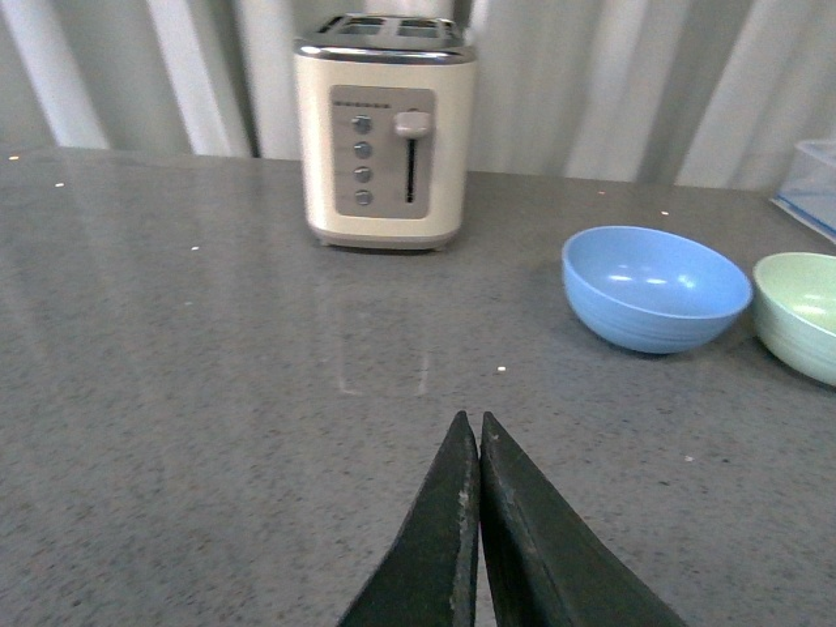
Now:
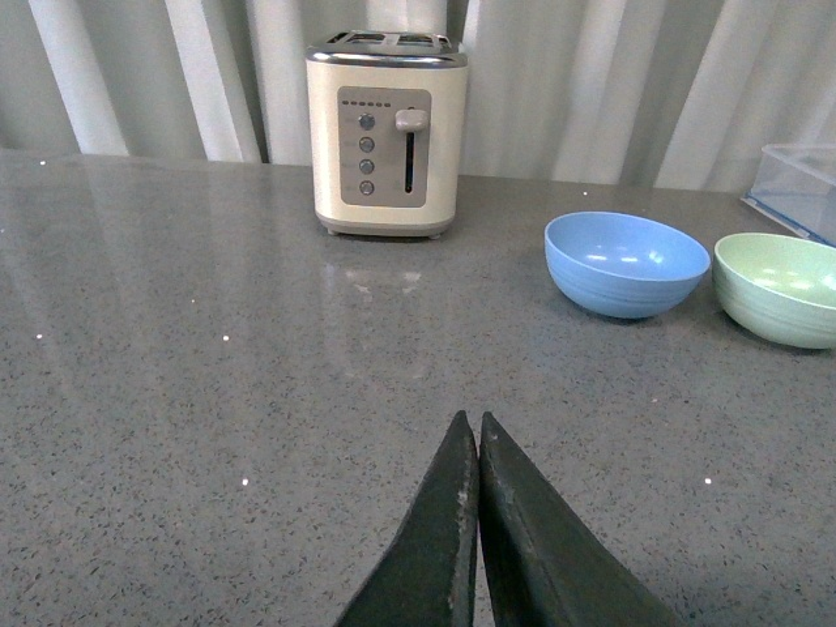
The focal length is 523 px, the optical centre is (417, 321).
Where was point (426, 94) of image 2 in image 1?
[429, 94]
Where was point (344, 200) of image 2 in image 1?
[338, 211]
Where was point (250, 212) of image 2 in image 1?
[237, 217]
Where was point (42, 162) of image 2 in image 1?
[13, 157]
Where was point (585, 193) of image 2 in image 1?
[602, 193]
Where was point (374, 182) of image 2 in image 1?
[371, 191]
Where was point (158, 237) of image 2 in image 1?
[135, 249]
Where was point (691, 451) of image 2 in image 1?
[735, 528]
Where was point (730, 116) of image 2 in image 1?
[762, 108]
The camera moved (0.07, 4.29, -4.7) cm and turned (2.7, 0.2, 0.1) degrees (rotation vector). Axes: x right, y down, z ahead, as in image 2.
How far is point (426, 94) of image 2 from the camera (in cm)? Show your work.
Same point in image 1: (429, 94)
Lens distortion: small
Corrected for the turn = (429, 94) rotated by (-2.7, -0.2, -0.1) degrees = (427, 123)
Shift in y = 123 − 94 = 29 px
Pixels from centre = 123 − 321 = -198 px
Depth = (focal length × move down − pixels from centre × move ahead) ÷ shift = (523 × 4.29 − (-198) × (-4.7)) ÷ 29 = (2243.67 − 930.6) ÷ 29 = 1313.07 ÷ 29 = 45.3 cm
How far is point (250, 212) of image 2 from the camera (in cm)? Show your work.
Same point in image 1: (237, 217)
Lens distortion: small
Corrected for the turn = (237, 217) rotated by (-2.7, -0.2, -0.1) degrees = (236, 243)
Shift in y = 243 − 212 = 31 px
Pixels from centre = 243 − 321 = -78 px
Depth = (focal length × move down − pixels from centre × move ahead) ÷ shift = (523 × 4.29 − (-78) × (-4.7)) ÷ 31 = (2243.67 − 366.6) ÷ 31 = 1877.07 ÷ 31 = 60.6 cm
